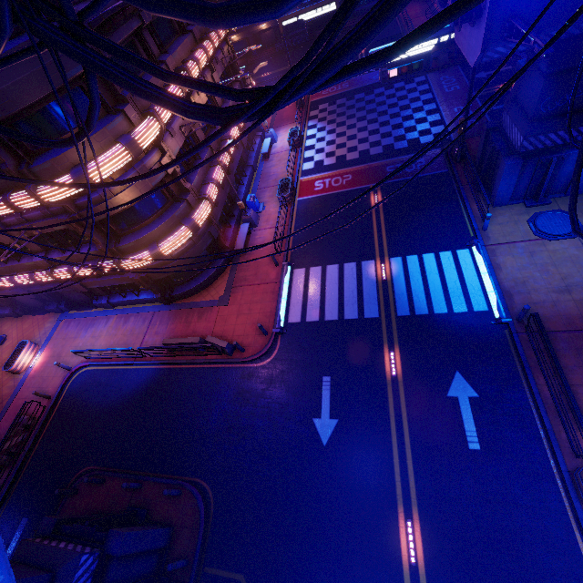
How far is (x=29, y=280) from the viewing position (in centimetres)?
1817

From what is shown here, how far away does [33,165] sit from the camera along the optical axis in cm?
1183

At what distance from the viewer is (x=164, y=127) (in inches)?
543

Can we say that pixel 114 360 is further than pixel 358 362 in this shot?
Yes

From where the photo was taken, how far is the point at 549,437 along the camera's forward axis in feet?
33.2

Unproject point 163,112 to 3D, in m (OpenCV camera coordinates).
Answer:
(-6.05, -8.46, 13.77)

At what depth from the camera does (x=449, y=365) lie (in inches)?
494

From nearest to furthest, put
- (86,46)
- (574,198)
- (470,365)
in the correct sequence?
(86,46) < (574,198) < (470,365)

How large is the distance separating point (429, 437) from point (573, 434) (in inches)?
174

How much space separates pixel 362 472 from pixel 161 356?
12.4 metres

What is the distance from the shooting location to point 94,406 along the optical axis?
667 inches

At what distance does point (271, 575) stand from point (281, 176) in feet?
79.6

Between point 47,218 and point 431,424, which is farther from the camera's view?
point 47,218

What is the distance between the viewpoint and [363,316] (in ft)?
49.4

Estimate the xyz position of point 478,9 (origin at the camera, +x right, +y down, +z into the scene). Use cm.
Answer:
(649, -977, 1010)

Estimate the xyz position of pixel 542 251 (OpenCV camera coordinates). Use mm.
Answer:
(12026, -1899, 13969)

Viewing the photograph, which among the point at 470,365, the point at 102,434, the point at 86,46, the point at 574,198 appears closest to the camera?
the point at 86,46

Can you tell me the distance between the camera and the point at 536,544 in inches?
353

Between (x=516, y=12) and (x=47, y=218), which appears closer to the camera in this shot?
(x=516, y=12)

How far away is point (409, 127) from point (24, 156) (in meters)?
24.5

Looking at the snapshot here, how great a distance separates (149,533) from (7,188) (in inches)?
609

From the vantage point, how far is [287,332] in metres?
15.9

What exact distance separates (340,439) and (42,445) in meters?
16.9
